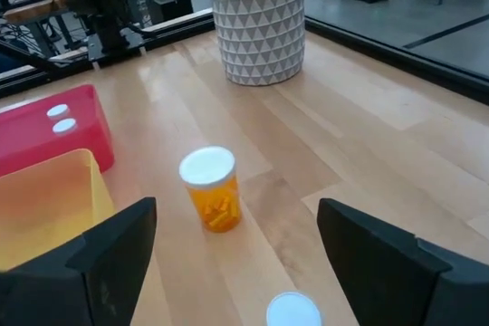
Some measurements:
Relative to the gripper, how far over to the left or right is the orange bottle at (213, 189), in cm? Positive means right. Answer: -0.8
After a 20cm push forward along its pointing axis, is the end effector still shy of the orange bottle at (213, 189)? Answer: no
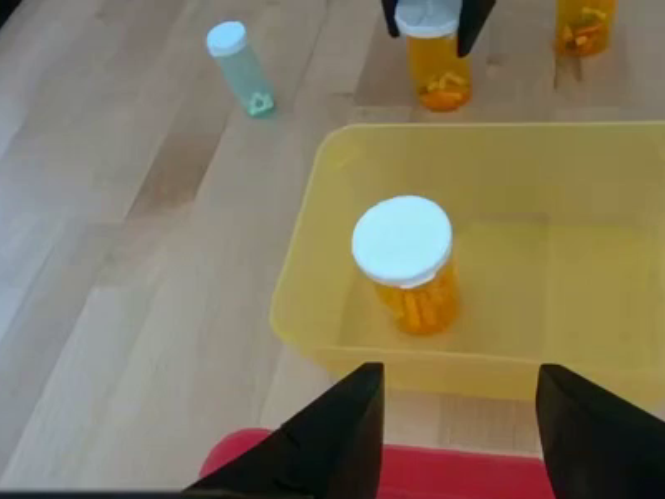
Relative to the gripper, how far over to the left or right is the red bin at (423, 488), in cm? Count right as positive. Answer: -0.5
After a 20cm push forward along its pointing axis, is the end effector still shy of the red bin at (423, 488)? Answer: no
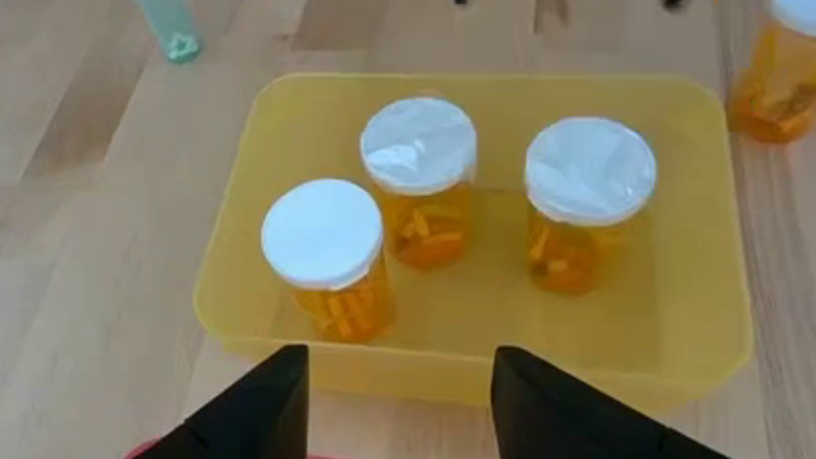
Relative to the gripper, how far over to the left or right is the yellow bin at (695, 338), in cm? Use signs: + is right. Answer: 12.4
After a 51cm push forward along its pointing axis, is the end effector still shy of the small pale green bottle at (158, 4)? Answer: no
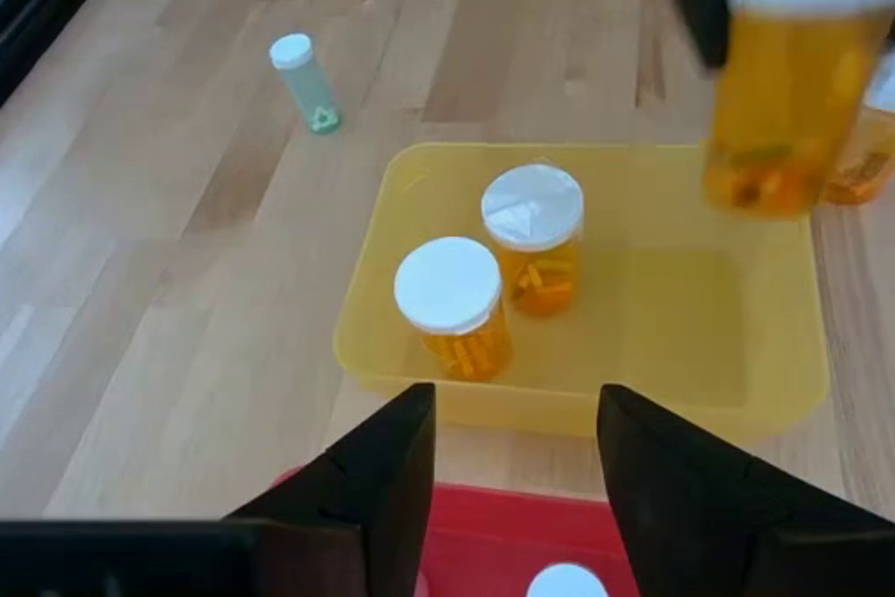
Relative to the gripper, how far over to the left or right is the big orange bottle at (788, 108), in cm? Positive means right. Answer: 7.8
After a 40cm push forward along its pointing axis, is the end effector still shy of the yellow bin at (724, 396)? Answer: no
